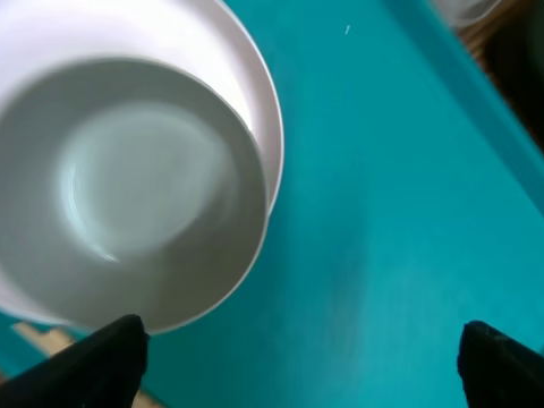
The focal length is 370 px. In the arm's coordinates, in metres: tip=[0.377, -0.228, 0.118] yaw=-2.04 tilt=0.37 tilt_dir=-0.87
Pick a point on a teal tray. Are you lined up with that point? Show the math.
Teal tray: pixel (433, 236)
Spot straight below the gripper: (271, 237)
Error right in the picture: about 0.106 m
Error up in the picture: about -0.003 m
Picture right, in the arm's axes = (cos(yaw), sin(yaw)) = (cos(-2.04), sin(-2.04)) = (-0.452, -0.892)
Picture up, in the arm's axes = (-sin(yaw), cos(yaw)) = (0.892, -0.452)
Move = error right * picture right + error up * picture up = 0.106 * (-0.452, -0.892) + (-0.003) * (0.892, -0.452) = (-0.051, -0.093) m
Target = tip + move = (0.377, -0.228) + (-0.051, -0.093) = (0.326, -0.321) m
Distance to move = sqrt((-0.051)^2 + (-0.093)^2) = 0.106 m
Lined up (within 0.02 m)? 0.106 >= 0.02, so no
